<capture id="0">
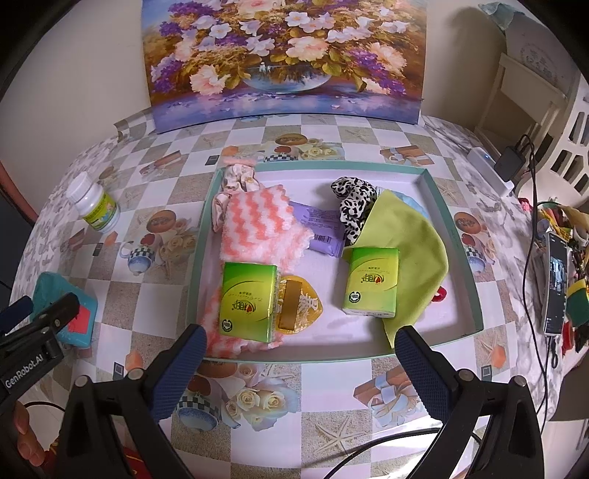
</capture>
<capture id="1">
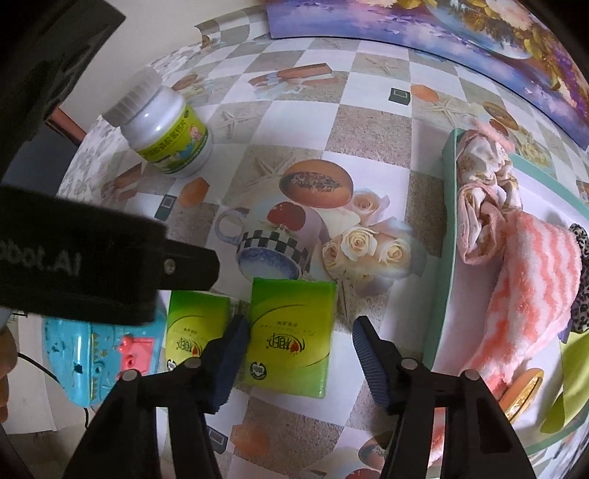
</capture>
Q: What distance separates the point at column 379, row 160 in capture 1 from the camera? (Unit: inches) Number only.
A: 5.9
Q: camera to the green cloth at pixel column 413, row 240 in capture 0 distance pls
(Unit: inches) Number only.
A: 8.1
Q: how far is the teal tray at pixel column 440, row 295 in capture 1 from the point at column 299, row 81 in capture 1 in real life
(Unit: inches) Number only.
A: 9.3
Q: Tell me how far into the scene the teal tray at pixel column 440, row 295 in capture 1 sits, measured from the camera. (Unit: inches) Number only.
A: 4.3
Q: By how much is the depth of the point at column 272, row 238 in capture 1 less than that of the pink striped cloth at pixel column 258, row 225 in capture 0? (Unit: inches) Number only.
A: 1.9
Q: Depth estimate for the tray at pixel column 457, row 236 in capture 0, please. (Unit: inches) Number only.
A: 8.8
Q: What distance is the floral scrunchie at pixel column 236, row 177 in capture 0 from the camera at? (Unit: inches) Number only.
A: 9.9
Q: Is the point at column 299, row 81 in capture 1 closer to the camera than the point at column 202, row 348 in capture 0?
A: No
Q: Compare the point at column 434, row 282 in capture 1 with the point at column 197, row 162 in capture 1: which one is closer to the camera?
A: point at column 434, row 282 in capture 1
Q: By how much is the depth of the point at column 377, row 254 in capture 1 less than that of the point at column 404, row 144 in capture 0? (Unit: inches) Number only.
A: 8.0
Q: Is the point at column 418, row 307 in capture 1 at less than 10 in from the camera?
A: Yes
